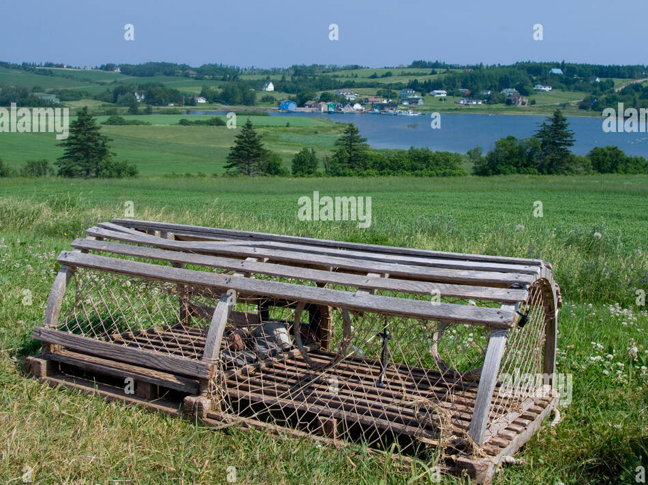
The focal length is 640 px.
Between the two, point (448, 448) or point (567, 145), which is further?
point (567, 145)

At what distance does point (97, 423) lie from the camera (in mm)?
4419

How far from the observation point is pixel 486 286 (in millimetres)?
4448

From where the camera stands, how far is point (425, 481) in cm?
373

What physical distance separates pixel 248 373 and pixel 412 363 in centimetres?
170

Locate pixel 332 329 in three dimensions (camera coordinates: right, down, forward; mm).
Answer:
(78, 824, 6076)

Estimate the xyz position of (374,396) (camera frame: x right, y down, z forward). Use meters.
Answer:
(0.38, 1.15, 4.79)

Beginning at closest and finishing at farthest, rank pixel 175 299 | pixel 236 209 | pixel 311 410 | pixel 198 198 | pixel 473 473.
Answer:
1. pixel 473 473
2. pixel 311 410
3. pixel 175 299
4. pixel 236 209
5. pixel 198 198

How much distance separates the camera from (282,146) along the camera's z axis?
77.6 m

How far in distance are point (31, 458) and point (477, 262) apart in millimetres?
3280

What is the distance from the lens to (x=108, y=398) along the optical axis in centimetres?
488

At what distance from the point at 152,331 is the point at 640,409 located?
14.2 feet

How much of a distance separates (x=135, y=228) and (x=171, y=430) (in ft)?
10.0

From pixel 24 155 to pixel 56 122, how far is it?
14887mm

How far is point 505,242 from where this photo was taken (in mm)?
12599

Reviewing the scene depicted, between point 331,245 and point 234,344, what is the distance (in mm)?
1198

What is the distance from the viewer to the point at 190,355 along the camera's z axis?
5.49 m

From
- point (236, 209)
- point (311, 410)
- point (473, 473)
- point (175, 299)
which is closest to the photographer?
point (473, 473)

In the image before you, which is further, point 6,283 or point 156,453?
point 6,283

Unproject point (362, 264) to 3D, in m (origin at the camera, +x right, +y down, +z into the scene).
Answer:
(0.29, 0.17, 4.73)

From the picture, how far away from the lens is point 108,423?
14.6ft

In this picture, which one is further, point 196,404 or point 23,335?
point 23,335

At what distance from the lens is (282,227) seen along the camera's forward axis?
14595 millimetres
